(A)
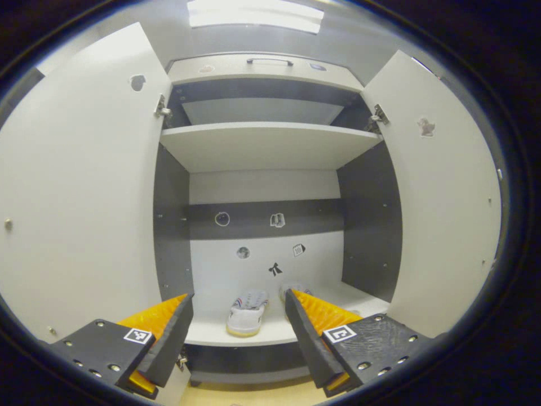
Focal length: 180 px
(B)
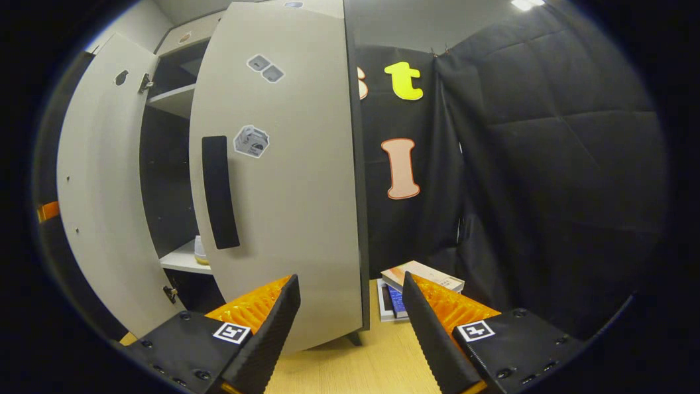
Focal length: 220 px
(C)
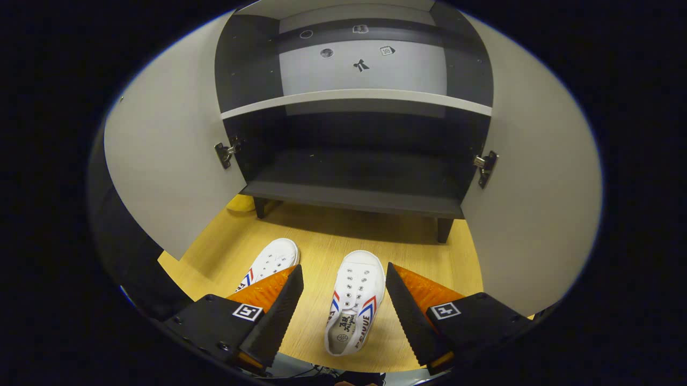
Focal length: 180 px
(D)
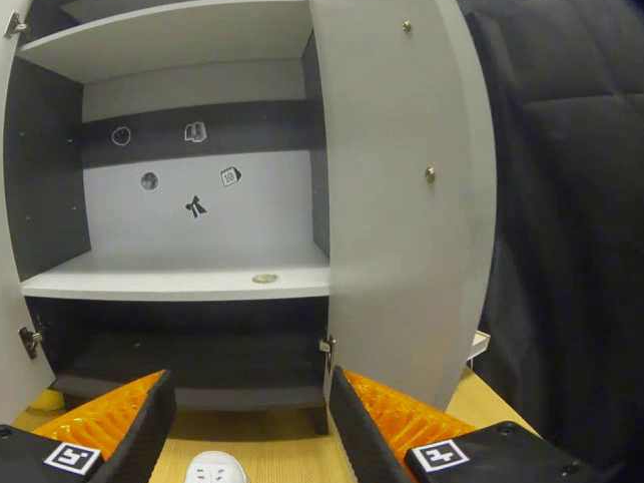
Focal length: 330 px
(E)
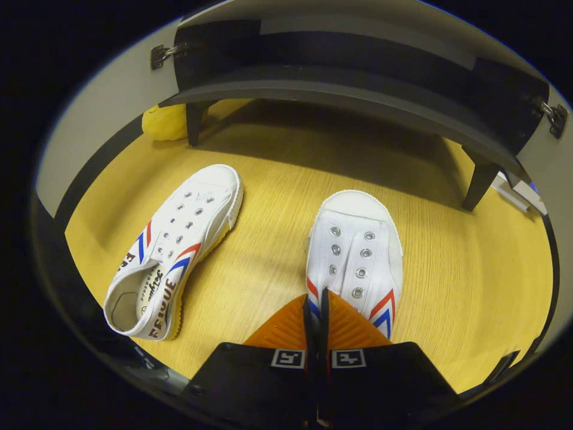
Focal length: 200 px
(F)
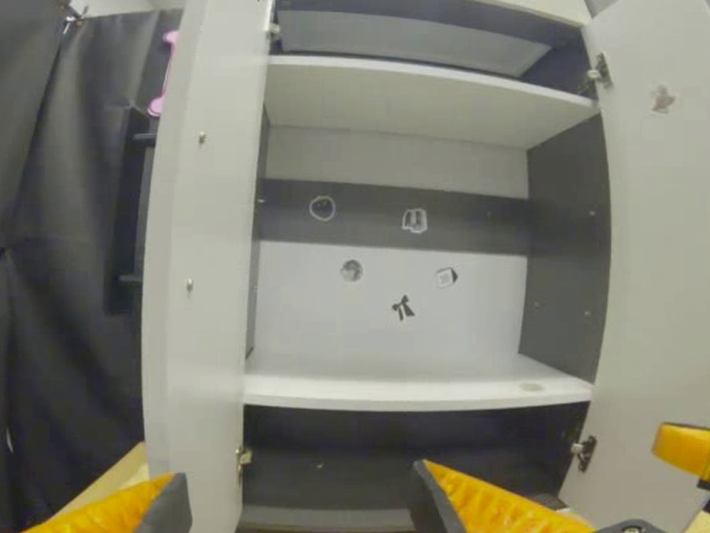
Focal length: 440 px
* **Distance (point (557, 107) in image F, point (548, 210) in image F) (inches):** 9
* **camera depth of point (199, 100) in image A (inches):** 15
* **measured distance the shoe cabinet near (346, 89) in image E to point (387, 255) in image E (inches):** 7
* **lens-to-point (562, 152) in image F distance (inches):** 26
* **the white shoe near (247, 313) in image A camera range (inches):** 11
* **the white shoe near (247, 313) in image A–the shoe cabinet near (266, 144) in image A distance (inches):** 16
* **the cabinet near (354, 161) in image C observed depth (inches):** 15
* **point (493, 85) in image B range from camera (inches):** 24
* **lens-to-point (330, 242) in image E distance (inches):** 6
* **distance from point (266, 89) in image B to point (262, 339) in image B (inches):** 14
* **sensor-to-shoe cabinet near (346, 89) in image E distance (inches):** 5
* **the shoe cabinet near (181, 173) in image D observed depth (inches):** 23
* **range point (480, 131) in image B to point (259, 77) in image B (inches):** 35
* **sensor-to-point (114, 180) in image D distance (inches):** 22
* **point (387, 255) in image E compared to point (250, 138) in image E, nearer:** point (387, 255) in image E
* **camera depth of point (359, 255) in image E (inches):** 5
